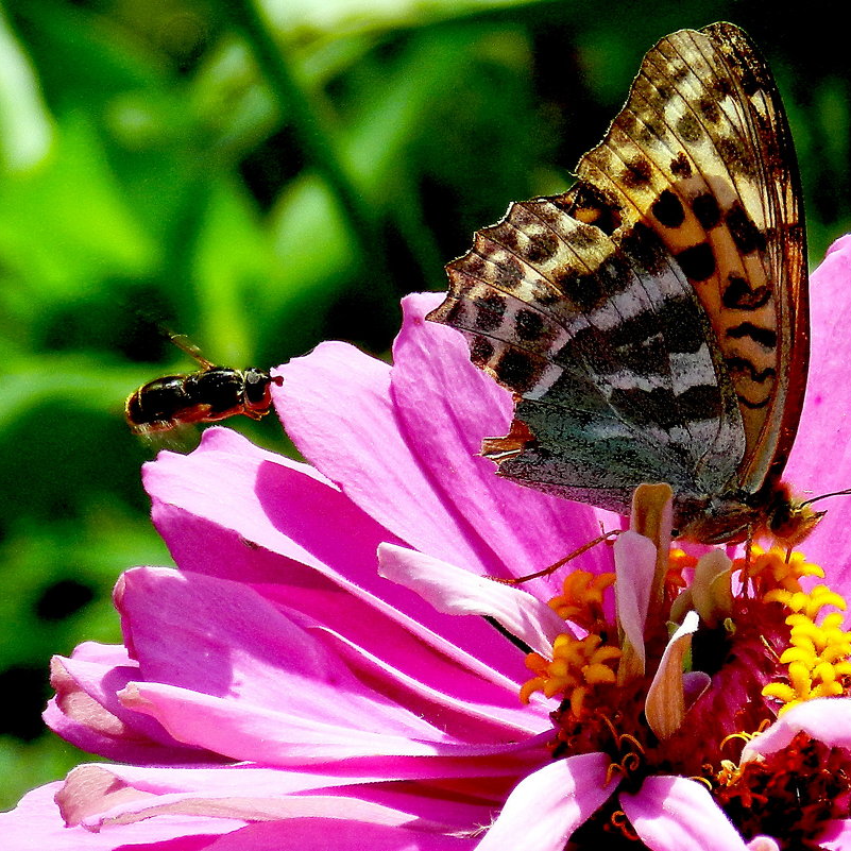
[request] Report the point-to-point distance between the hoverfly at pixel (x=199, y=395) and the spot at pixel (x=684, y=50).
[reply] Looks like 5.4 centimetres.
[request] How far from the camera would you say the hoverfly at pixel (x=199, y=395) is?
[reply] The depth is 19.7 centimetres.
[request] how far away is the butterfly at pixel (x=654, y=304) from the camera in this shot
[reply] The camera is 17.7 centimetres from the butterfly at pixel (x=654, y=304).
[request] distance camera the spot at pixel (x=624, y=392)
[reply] Around 18.2 centimetres.
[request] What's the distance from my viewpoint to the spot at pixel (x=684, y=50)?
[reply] It's about 17.1 centimetres away.
